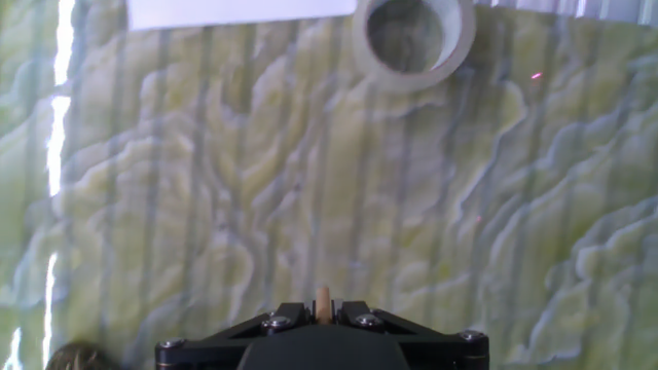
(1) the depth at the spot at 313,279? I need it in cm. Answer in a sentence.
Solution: From the lens, the spot at 313,279 is about 44.6 cm away.
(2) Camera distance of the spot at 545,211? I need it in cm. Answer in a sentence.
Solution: Looking through the camera, the spot at 545,211 is about 43.8 cm away.
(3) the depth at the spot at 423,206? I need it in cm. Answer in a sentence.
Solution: From where the picture was taken, the spot at 423,206 is about 43.8 cm away.
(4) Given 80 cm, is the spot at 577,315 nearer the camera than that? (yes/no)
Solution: Yes.
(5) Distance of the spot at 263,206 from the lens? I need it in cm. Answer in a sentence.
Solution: The photo places the spot at 263,206 at a depth of 44.0 cm.
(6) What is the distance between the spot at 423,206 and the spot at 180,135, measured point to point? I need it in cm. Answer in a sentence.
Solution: The distance of the spot at 423,206 from the spot at 180,135 is about 23.7 cm.
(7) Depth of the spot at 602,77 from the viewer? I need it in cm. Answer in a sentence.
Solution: The z-distance from the camera to the spot at 602,77 is 42.5 cm.
